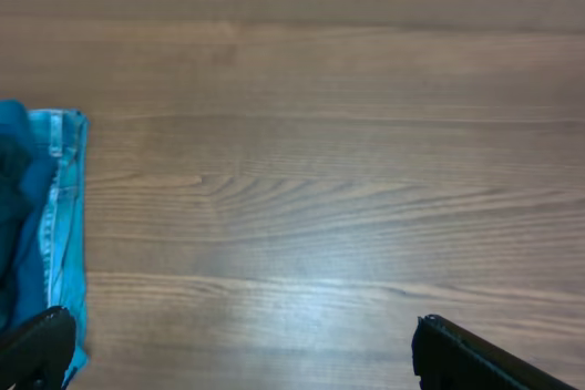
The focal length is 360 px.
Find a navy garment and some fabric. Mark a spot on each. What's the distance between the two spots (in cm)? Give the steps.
Navy garment: at (0, 116), depth ≈ 36.8 cm
Fabric: at (60, 125), depth ≈ 39.6 cm
Offset in the image plane ≈ 4.8 cm
Depth offset = 39.6 − 36.8 = 2.8 cm
Distance = √(offset in the image plane² + depth offset²) = √(4.8² + 2.8²) = 5.6 cm
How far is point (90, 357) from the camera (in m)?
0.372
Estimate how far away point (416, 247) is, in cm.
41.3
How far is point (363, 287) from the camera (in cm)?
39.7
